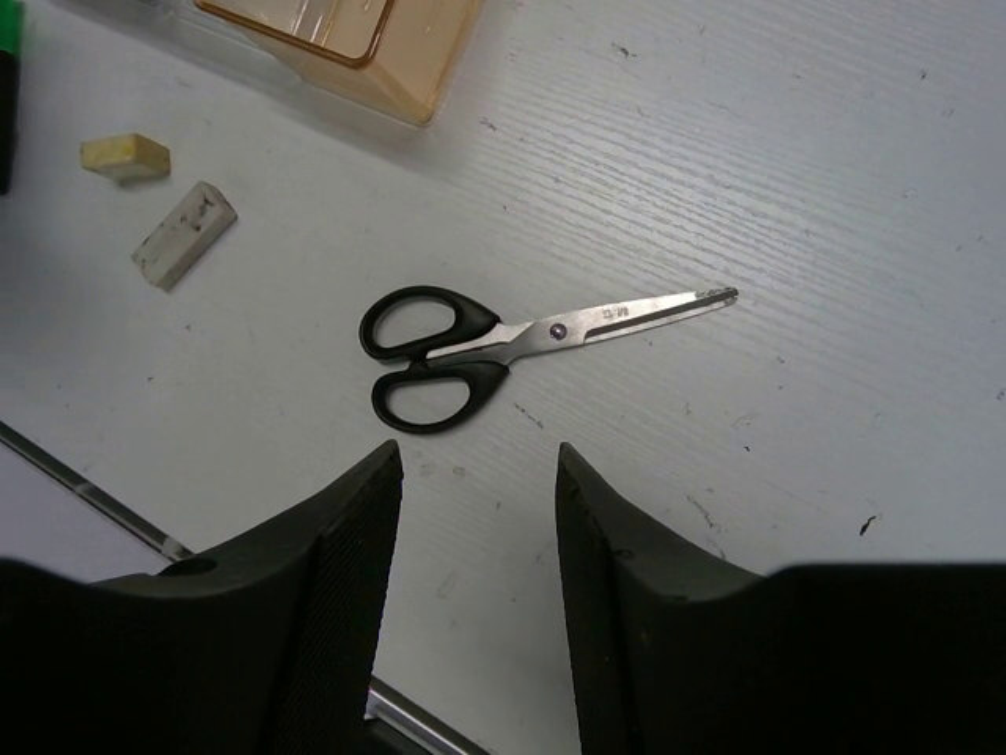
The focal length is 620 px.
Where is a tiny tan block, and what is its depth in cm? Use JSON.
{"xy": [123, 158], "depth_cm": 28.6}
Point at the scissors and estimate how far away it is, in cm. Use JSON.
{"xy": [473, 353], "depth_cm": 26.5}
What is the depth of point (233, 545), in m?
0.085
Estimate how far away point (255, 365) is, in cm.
29.6
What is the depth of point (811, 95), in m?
0.232
